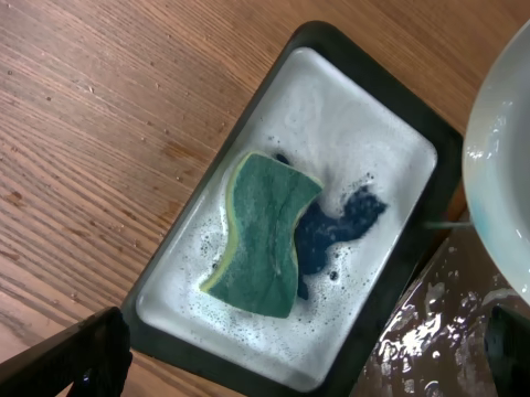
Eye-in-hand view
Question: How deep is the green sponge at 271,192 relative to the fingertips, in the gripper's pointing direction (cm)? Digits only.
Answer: 17.2

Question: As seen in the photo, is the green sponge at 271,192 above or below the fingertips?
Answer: above

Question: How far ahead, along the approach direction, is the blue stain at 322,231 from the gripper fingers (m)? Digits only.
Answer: 0.199

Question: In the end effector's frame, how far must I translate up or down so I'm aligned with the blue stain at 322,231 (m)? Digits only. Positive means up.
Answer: -0.091

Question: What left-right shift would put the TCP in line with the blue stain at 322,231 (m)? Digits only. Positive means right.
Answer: 0.013

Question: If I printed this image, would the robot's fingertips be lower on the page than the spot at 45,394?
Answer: no

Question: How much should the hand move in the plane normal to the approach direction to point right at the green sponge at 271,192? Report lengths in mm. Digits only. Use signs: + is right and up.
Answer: [-27, -41]

